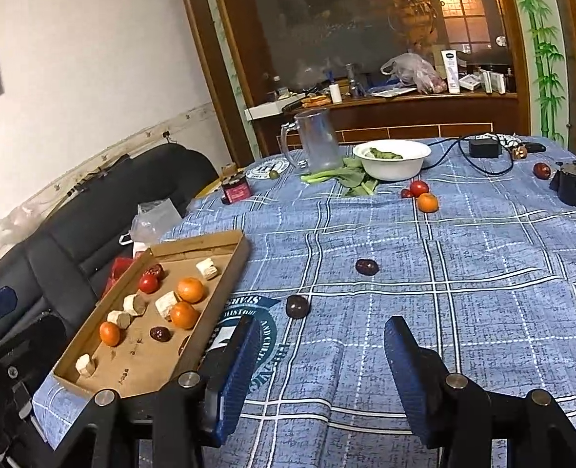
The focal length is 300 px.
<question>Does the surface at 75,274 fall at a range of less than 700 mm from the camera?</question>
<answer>no</answer>
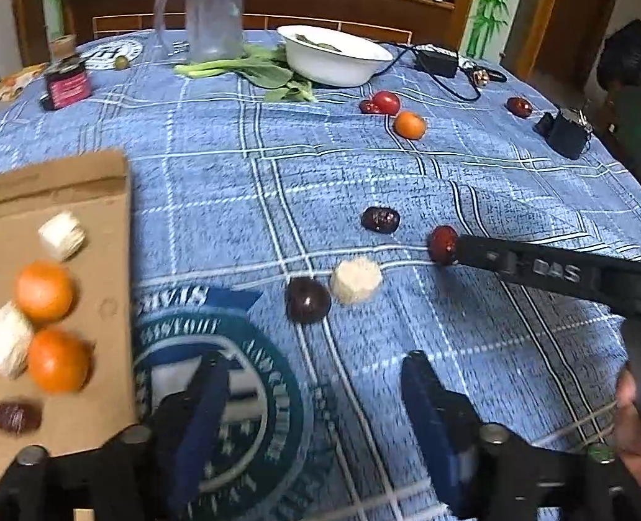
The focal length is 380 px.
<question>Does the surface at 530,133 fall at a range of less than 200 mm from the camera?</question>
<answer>no</answer>
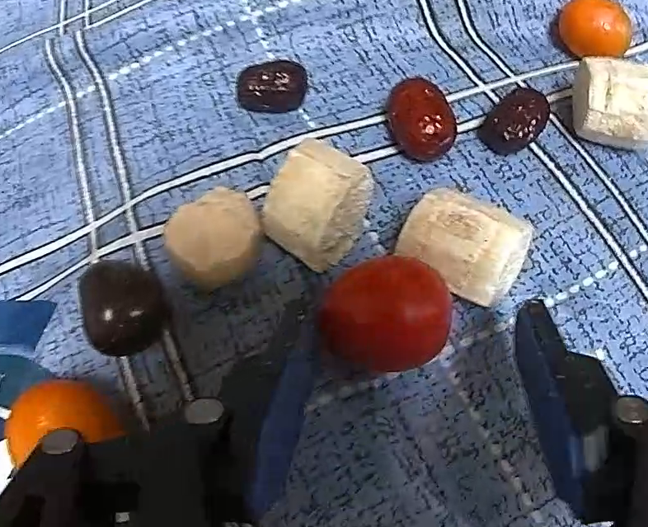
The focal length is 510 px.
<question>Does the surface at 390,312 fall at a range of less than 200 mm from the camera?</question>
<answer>yes</answer>
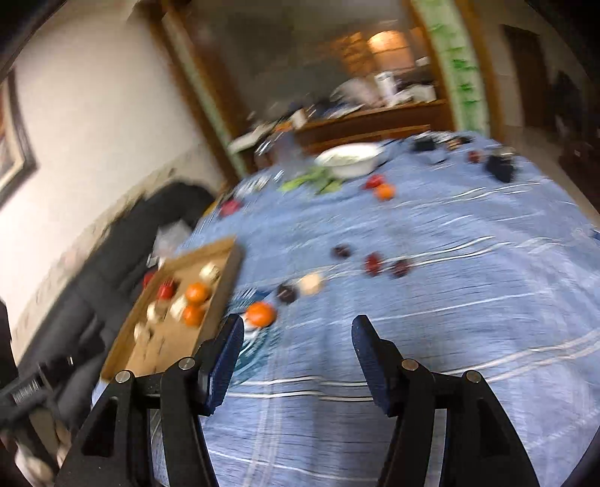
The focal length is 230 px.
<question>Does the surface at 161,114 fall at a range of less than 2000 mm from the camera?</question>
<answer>yes</answer>
